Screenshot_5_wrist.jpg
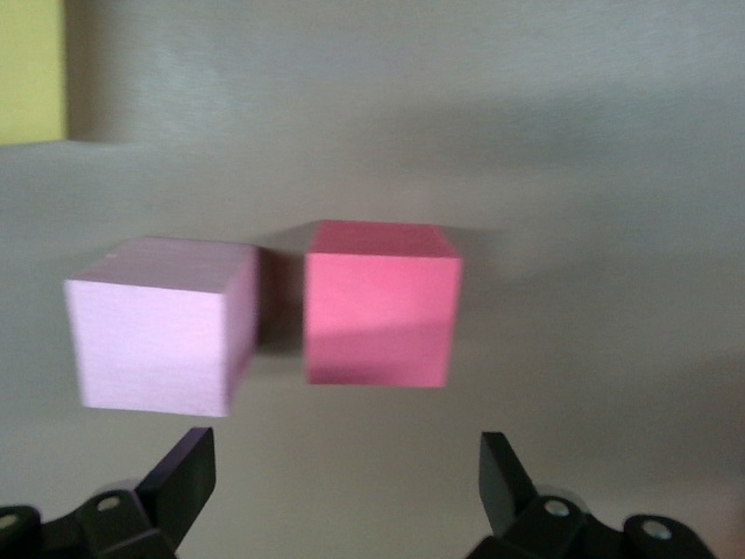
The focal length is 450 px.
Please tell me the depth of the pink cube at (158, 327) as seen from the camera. 17.9 centimeters.
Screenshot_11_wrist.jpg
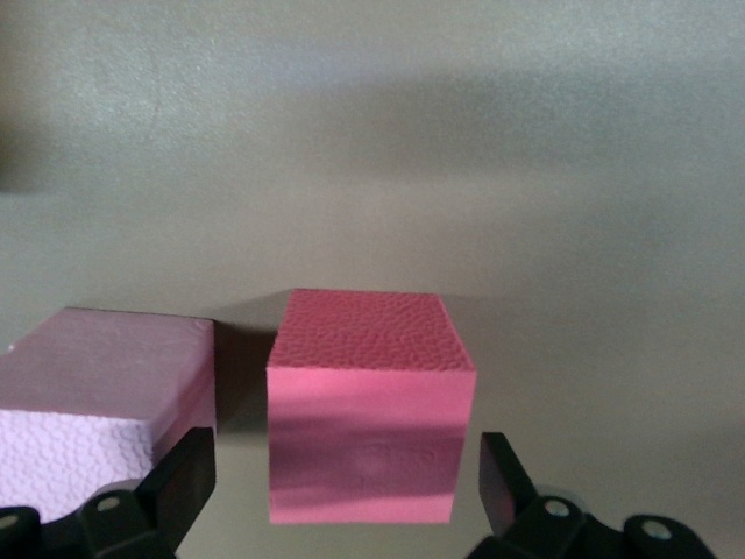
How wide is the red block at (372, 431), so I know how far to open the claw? 5.9 centimeters.
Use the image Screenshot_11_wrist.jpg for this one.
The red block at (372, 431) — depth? 13.4 centimeters.
